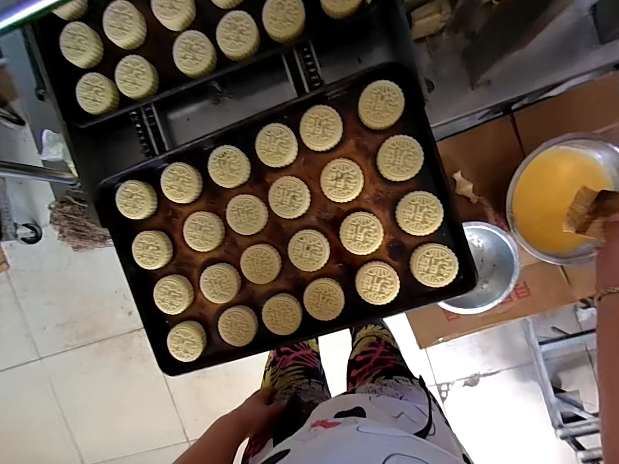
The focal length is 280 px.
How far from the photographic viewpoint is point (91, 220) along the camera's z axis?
22.10 inches

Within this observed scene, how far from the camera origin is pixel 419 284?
0.49 m

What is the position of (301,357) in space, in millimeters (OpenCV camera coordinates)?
(-20, 333, 748)

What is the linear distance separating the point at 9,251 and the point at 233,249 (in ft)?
5.04

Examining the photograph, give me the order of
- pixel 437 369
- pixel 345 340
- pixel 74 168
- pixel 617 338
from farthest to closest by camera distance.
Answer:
pixel 437 369, pixel 345 340, pixel 74 168, pixel 617 338

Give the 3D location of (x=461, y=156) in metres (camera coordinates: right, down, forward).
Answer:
(0.313, -0.156, 0.582)

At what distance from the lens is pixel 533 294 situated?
60.4 centimetres

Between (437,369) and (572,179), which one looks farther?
(437,369)

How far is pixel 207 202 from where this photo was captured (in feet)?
1.76

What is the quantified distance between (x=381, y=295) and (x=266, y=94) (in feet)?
1.42

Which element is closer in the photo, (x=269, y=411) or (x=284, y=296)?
(x=284, y=296)

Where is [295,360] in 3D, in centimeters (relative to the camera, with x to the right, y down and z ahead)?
(-3.8, 34.0, 74.5)

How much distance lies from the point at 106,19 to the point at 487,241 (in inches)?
33.25

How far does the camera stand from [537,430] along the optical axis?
115.6 cm

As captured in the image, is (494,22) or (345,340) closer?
(494,22)

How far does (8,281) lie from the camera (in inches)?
57.14

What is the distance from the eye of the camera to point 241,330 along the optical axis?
1.694ft

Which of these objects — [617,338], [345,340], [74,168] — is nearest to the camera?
[617,338]

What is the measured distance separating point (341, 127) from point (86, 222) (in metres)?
0.53

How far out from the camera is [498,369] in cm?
117.6

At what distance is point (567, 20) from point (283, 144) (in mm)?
510

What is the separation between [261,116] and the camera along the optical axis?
0.48 metres

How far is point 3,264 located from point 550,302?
7.308ft
